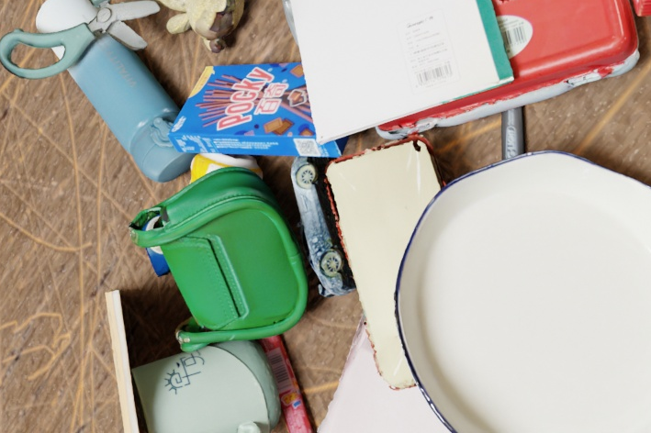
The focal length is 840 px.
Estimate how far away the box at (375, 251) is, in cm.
60.6
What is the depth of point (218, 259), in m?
0.634
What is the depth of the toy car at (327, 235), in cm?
67.4
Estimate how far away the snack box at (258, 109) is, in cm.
69.8
